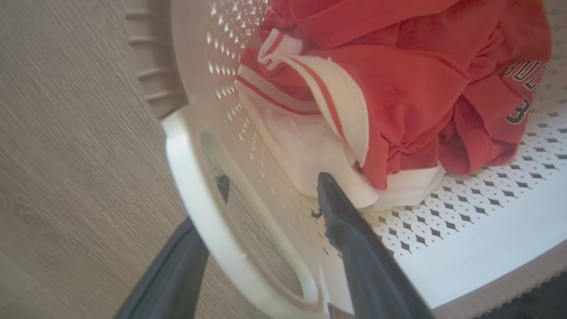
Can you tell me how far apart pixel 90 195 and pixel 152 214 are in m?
0.07

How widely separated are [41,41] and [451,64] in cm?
33.6

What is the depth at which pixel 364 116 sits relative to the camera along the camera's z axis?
115 millimetres

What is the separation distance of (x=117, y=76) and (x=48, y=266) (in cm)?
25.6

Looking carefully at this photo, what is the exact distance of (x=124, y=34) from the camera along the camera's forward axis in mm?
189

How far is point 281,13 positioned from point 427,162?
0.16m

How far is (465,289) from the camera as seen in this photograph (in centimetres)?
12.6

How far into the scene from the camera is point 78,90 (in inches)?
7.79

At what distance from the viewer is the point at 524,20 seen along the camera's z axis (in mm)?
162

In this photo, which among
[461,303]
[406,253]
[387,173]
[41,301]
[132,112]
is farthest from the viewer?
[41,301]

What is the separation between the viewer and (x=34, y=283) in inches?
10.43

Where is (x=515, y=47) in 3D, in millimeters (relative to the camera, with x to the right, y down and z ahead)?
(190, -92, 173)

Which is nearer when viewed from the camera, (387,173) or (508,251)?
(508,251)

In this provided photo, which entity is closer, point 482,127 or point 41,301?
point 482,127

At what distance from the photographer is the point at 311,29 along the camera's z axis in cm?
13.5

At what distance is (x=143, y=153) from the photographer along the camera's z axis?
0.737ft

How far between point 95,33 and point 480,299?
0.34 m

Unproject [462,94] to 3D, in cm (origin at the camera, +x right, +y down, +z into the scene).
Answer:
(14.5, -5.3, 17.7)

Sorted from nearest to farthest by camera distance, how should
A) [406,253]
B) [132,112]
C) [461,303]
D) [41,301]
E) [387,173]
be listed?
[461,303] → [406,253] → [387,173] → [132,112] → [41,301]

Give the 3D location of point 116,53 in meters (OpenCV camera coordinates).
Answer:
(-0.152, -0.097, 0.192)

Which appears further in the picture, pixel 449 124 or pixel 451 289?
pixel 449 124

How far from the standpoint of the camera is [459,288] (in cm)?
12.8

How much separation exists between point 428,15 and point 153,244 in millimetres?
339
